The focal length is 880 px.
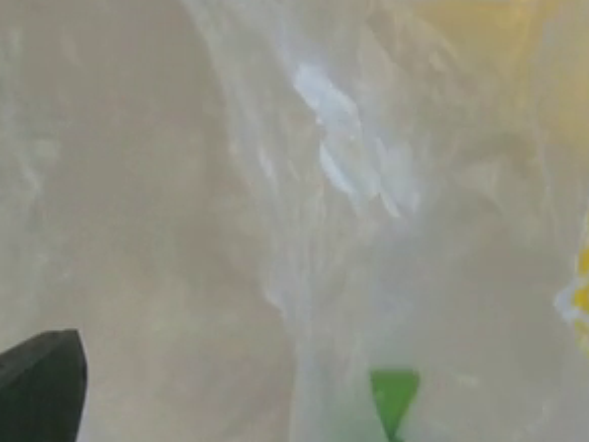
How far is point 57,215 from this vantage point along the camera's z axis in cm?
35.6

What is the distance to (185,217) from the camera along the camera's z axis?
348 mm

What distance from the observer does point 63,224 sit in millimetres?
355

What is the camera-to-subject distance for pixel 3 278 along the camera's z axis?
36.1 cm

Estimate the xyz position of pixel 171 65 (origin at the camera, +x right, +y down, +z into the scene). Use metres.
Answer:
(-0.047, -0.060, 0.343)

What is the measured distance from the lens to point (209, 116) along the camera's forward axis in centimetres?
34.3

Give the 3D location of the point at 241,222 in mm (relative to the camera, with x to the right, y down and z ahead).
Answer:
(-20, 0, 344)

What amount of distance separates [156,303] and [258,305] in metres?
0.041

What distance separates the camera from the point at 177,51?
34.3 cm

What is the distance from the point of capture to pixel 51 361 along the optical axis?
134 mm

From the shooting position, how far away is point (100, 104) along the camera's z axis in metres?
0.349

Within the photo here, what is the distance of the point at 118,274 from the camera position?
1.161 feet

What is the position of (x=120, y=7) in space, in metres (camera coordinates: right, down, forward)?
(-0.067, -0.083, 0.344)

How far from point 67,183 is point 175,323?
70 mm
